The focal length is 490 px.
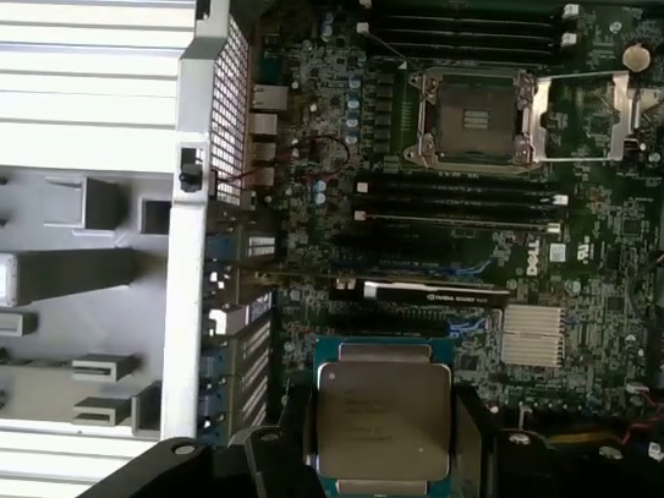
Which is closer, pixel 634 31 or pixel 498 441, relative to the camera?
pixel 498 441

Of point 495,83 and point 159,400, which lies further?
point 159,400

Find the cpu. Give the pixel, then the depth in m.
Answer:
(382, 419), 0.155 m

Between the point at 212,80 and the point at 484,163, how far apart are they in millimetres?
219

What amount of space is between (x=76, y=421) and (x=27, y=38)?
31.4cm

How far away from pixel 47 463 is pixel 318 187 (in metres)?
0.33

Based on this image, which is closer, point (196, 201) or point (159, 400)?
point (196, 201)

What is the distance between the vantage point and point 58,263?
11.76 inches

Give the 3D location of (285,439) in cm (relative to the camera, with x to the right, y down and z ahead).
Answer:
(-1.1, 4.4, 11.1)

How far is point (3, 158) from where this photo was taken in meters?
0.41

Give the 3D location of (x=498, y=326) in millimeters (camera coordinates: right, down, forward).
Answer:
(126, 58, 361)

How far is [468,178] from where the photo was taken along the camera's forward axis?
35.8 centimetres

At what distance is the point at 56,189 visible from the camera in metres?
0.40

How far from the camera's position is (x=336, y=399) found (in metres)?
0.15

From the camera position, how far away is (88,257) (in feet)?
1.10

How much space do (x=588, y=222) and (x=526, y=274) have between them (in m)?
0.06

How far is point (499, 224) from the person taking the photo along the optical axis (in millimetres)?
358

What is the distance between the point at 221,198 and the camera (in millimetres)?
289
